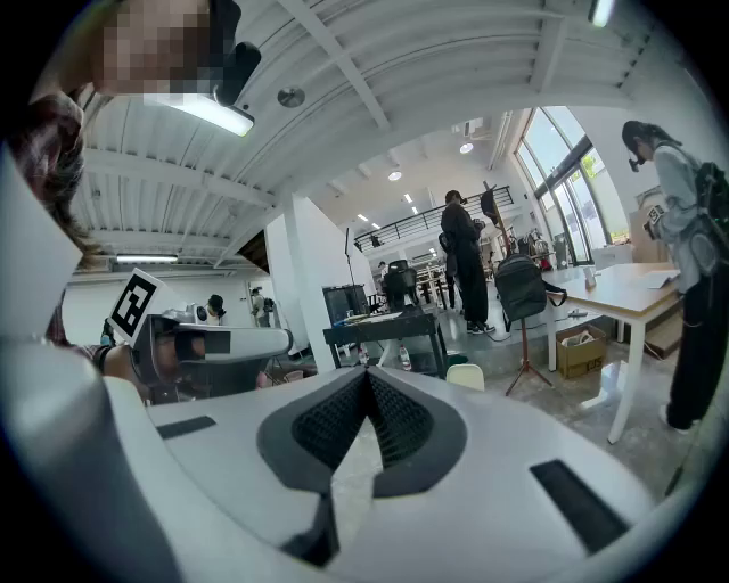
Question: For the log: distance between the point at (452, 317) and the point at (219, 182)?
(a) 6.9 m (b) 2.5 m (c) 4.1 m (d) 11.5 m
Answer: c

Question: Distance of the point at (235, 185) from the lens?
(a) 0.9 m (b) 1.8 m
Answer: b

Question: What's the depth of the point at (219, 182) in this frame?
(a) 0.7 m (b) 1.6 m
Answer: b

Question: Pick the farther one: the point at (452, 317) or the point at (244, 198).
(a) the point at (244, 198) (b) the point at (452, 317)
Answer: b

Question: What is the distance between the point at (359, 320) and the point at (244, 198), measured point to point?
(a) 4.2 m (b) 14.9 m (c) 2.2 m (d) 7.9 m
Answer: c

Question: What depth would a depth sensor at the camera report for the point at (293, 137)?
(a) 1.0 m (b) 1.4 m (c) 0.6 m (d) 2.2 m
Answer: b

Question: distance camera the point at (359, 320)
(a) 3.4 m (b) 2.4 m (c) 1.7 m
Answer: c

